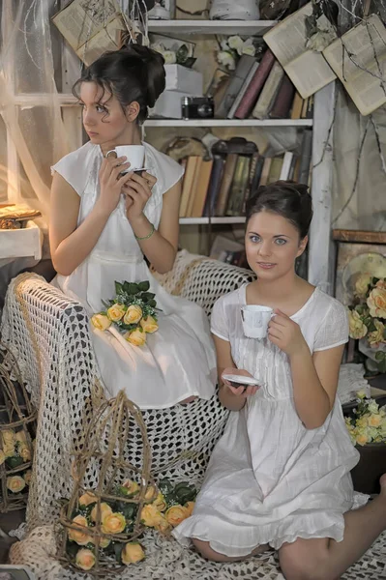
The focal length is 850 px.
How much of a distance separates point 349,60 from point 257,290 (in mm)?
1193

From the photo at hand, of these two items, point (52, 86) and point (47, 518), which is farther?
point (52, 86)

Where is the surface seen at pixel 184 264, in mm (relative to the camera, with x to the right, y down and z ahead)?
(-30, -87, 2879)

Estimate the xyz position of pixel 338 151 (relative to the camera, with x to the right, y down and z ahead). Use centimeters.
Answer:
(56, -54, 330)

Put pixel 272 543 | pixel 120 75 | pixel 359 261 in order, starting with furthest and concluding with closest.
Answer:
pixel 359 261 → pixel 120 75 → pixel 272 543

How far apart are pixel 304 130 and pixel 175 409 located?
55.1 inches

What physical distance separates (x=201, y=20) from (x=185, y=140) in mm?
482

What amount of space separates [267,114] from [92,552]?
73.3 inches

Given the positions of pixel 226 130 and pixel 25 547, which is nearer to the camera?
pixel 25 547

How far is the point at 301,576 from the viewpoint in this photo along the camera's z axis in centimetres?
202

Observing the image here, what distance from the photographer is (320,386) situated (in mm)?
2133

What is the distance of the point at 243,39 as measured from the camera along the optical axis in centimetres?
338

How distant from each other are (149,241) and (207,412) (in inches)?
20.9

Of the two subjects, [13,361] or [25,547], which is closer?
[25,547]

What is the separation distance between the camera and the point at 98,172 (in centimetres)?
256

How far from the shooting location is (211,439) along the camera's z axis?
2.51m

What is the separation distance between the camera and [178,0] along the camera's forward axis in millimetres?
3340

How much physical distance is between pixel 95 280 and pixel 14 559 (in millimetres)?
832

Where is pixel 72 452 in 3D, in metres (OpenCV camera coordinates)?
(-0.31, 0.42, 2.17)

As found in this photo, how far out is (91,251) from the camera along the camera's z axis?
2590 mm

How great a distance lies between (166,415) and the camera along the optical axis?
235 centimetres

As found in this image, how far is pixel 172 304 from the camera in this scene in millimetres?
2611

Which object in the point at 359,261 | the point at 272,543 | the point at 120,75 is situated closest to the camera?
the point at 272,543
